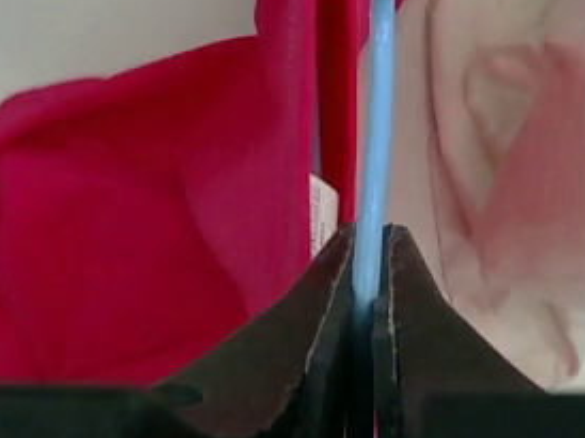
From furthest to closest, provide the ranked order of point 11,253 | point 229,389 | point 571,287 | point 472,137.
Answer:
point 472,137
point 11,253
point 571,287
point 229,389

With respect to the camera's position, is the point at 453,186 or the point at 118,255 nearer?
the point at 118,255

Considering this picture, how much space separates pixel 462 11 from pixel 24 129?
0.869 ft

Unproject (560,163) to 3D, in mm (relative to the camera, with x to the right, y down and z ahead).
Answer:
(113, -23, 342)

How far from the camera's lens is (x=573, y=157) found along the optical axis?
33.1 centimetres

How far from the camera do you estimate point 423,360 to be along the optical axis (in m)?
0.09

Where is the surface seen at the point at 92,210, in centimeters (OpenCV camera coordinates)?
(-10.5, -0.5, 46.8)

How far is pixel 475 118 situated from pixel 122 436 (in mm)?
479

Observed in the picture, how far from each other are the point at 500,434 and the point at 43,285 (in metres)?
0.45

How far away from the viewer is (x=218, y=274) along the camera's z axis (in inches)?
18.30

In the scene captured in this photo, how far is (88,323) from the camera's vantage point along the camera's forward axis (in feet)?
1.52

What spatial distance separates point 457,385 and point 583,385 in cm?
45.7

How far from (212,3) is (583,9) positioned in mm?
237

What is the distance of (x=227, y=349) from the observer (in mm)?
92

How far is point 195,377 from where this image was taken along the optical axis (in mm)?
84

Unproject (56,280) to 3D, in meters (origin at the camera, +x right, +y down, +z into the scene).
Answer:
(-0.122, 0.032, 0.464)

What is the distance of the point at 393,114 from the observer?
0.52m

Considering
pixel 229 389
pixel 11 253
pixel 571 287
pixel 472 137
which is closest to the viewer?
pixel 229 389

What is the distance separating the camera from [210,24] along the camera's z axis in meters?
0.53

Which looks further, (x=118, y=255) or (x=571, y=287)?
(x=118, y=255)

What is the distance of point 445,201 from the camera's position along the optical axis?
0.51 metres

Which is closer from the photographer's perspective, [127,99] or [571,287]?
[571,287]

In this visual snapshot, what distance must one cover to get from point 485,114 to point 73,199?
238 mm
